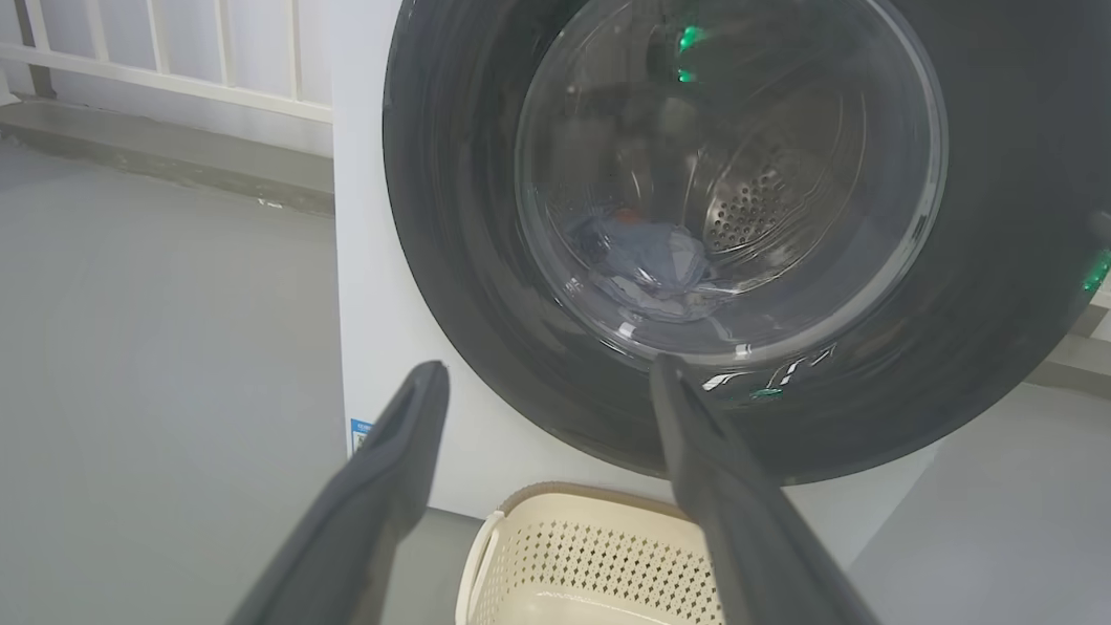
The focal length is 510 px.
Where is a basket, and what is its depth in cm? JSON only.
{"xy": [586, 591], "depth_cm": 59.2}
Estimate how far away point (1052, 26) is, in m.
0.28
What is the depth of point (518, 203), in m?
0.43
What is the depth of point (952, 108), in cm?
33.4
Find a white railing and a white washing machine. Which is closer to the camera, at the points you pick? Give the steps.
White railing: pixel (41, 51), depth ≈ 128.6 cm
White washing machine: pixel (730, 69), depth ≈ 36.4 cm
Compare the depths: 36.4 < 128.6
Answer: white washing machine
